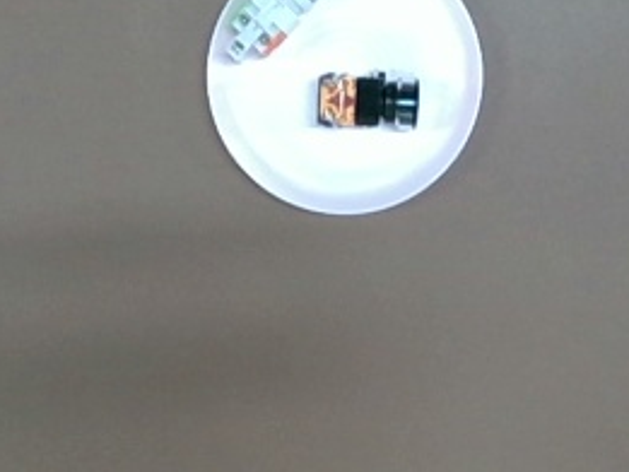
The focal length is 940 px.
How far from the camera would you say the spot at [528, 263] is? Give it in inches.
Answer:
~25.7 in
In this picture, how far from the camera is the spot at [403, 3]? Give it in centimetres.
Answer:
~62.6 cm
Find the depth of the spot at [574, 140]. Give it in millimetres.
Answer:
~637 mm
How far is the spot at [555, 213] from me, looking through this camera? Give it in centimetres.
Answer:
~64.5 cm
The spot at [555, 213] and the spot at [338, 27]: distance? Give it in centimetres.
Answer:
~19.7 cm
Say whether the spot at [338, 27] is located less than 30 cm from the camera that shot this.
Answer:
No
